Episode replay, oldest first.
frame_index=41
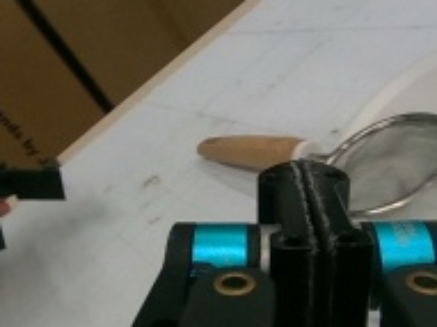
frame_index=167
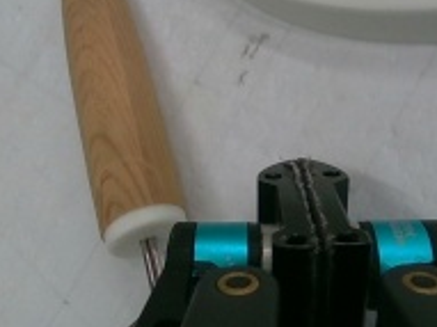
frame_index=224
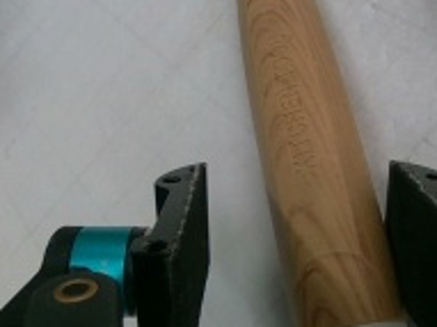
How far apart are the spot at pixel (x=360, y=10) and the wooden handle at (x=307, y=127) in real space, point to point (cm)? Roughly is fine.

4 centimetres

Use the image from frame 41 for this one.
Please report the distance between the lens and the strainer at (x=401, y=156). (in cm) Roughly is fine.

24 centimetres

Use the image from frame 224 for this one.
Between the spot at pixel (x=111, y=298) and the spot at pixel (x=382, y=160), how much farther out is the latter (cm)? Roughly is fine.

5 centimetres

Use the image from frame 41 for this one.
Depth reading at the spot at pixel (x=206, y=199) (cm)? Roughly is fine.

33 centimetres

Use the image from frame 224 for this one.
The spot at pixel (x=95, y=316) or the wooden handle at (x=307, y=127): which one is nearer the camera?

the spot at pixel (x=95, y=316)

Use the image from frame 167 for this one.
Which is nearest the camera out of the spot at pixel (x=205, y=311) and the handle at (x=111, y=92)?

the spot at pixel (x=205, y=311)

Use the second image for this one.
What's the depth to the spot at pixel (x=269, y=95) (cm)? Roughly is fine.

13 centimetres

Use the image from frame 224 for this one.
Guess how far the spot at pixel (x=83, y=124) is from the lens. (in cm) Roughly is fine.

17 centimetres

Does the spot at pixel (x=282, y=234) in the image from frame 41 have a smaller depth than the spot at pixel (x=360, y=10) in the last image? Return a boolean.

true

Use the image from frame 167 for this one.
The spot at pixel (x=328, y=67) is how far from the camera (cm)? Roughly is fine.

12 centimetres

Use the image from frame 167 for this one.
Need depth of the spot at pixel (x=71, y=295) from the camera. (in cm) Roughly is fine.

14 centimetres

